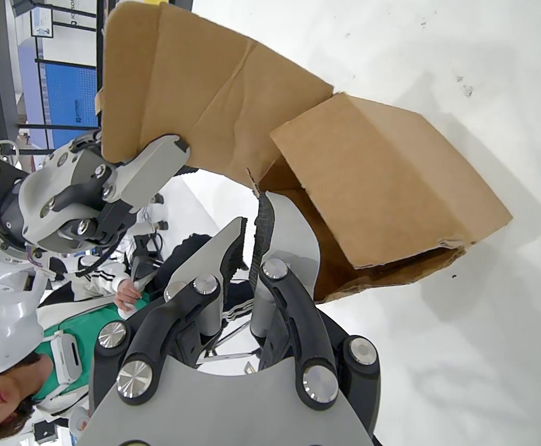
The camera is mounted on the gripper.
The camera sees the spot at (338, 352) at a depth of 7.6 cm.
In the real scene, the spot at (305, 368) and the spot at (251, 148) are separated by 11.0 cm, point to point.
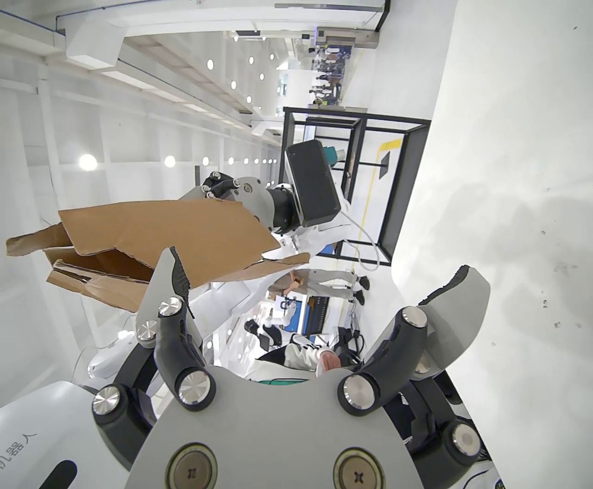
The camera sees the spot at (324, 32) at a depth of 320.6 cm.
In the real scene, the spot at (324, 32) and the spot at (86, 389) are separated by 462.9 cm, point to point.
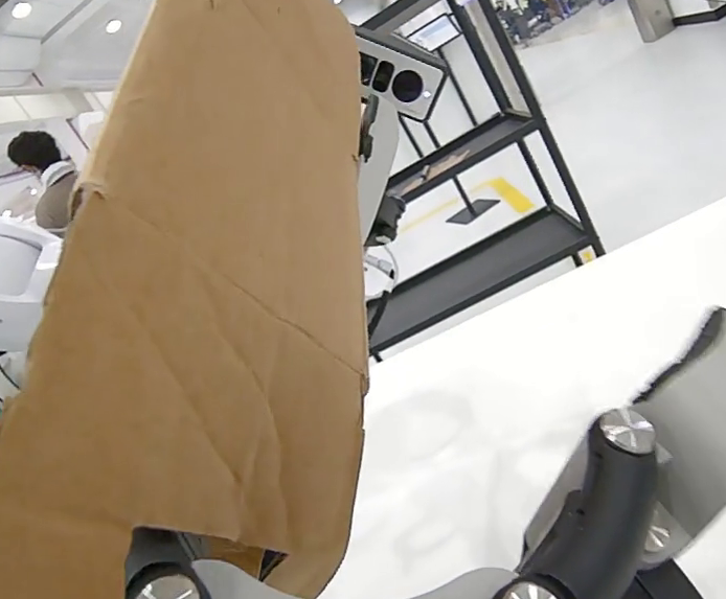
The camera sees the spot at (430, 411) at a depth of 45.4 cm.
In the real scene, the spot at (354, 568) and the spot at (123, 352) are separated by 34.7 cm, point to point.
